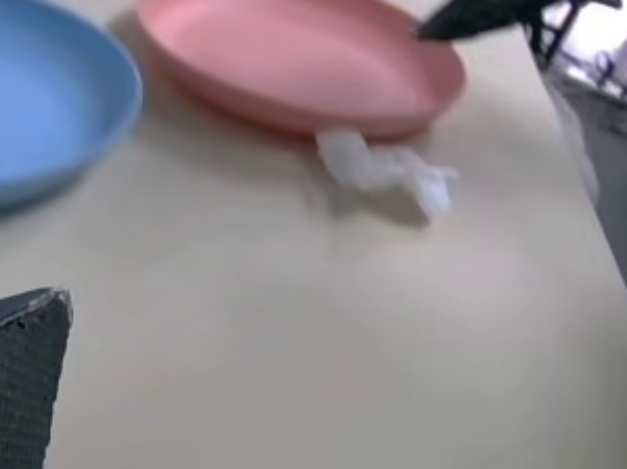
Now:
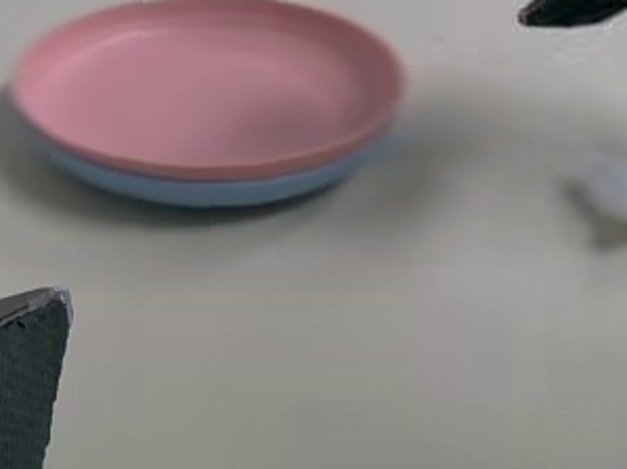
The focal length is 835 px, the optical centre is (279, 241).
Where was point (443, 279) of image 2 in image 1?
[189, 257]
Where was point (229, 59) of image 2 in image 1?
out of view
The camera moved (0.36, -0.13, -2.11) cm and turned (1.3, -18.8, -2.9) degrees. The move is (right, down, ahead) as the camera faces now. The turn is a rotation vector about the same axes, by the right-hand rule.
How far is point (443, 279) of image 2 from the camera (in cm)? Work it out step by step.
In image 1: (189, 257)
Lens distortion: small
With the camera's turn undone = (189, 257) rotated by (-1.3, 18.8, 2.9) degrees = (465, 279)
Shift in x = 465 - 443 = 22 px
Pixels from centre = 465 - 279 = 186 px
Depth = (focal length * move right - pixels from centre * move ahead) / shift = (835 * 0.36 - 186 * (-2.11)) / 22 = (300.6 - (-392.46)) / 22 = 693.06 / 22 = 31.5 cm
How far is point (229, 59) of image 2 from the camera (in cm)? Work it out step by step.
In image 1: out of view, so can't triangulate
Depth ~ 45.3 cm
